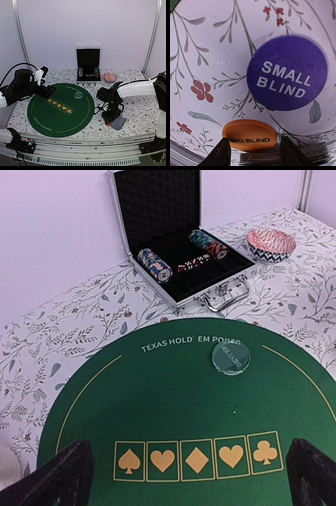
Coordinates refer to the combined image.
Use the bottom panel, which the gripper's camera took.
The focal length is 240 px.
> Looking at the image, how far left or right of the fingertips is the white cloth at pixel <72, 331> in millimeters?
230 to the left
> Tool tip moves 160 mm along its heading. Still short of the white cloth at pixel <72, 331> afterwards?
yes
